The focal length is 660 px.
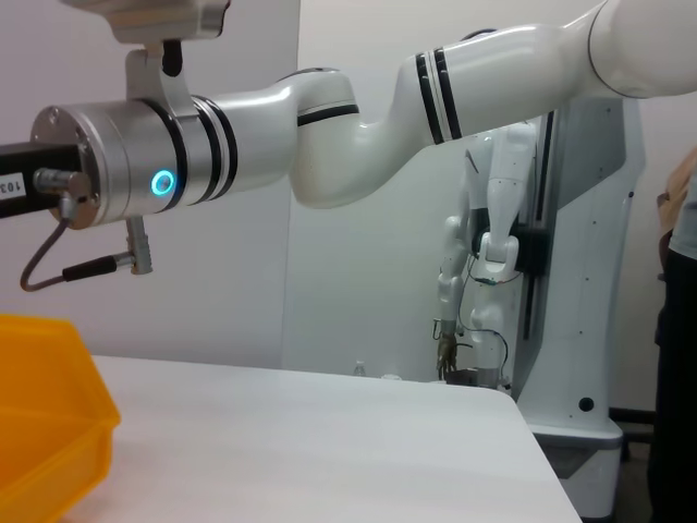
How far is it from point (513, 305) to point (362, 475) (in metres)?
1.60

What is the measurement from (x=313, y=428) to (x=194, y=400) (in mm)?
131

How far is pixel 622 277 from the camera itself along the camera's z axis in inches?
112.63

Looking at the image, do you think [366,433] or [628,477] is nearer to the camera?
[366,433]

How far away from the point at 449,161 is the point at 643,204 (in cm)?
81.6

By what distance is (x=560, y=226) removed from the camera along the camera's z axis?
1918 mm

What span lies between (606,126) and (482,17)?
3.311ft

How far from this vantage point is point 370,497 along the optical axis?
1.555 ft

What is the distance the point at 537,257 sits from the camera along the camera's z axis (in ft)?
6.31

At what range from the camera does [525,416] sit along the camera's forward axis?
199.9 centimetres

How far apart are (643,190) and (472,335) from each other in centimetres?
137.9

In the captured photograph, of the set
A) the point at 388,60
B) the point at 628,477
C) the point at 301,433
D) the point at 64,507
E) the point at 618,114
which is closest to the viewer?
the point at 64,507

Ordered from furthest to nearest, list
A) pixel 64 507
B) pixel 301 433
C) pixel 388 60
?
pixel 388 60 → pixel 301 433 → pixel 64 507

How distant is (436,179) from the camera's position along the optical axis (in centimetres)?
277.3

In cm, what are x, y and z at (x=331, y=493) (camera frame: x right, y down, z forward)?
(-0.7, 16.3, 47.6)

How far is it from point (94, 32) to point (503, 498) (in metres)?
0.64

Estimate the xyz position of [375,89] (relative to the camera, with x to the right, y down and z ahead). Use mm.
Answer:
(139, -711, 2704)

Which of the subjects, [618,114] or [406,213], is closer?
[618,114]

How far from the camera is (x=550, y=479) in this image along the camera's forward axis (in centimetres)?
52.2

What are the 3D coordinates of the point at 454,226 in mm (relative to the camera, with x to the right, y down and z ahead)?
(389, -132, 2267)

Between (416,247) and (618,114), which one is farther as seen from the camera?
(416,247)

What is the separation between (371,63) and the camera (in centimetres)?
268.5

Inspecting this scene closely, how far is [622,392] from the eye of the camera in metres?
2.92
